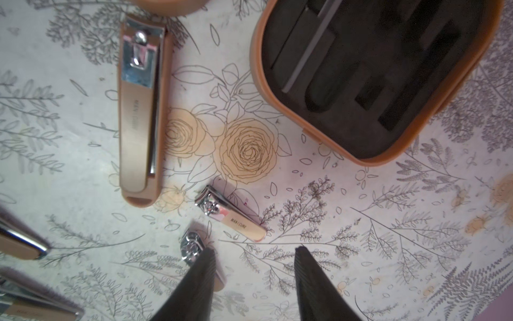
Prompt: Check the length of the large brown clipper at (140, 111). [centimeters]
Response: 9

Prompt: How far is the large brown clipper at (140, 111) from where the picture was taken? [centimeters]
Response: 8

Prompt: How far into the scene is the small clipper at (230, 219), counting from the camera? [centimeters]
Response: 12

